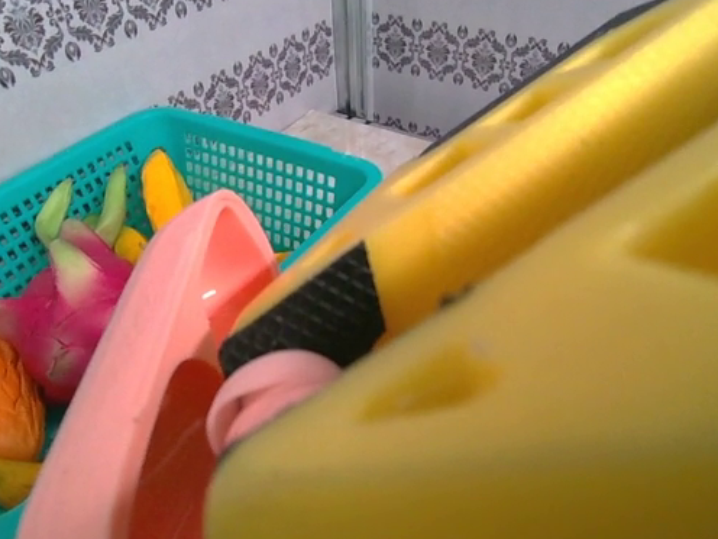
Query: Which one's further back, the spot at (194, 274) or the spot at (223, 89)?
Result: spot at (223, 89)
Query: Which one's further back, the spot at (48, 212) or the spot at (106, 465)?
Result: spot at (48, 212)
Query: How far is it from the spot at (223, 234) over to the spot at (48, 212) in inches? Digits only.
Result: 17.6
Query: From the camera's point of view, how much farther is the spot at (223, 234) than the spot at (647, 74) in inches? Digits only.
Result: 0.9
